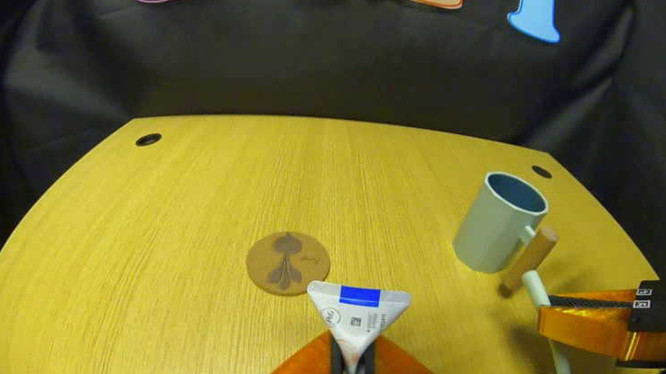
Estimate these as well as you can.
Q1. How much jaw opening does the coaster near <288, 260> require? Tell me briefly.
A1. Close to 0.083 meters.

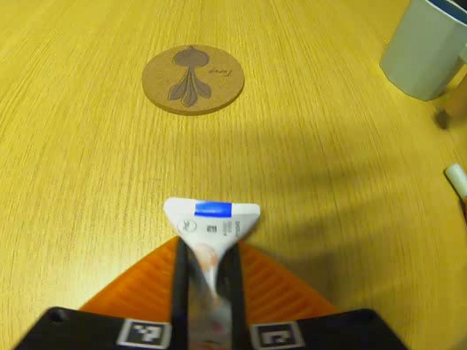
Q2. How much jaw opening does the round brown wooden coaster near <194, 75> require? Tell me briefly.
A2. Close to 0.080 meters.

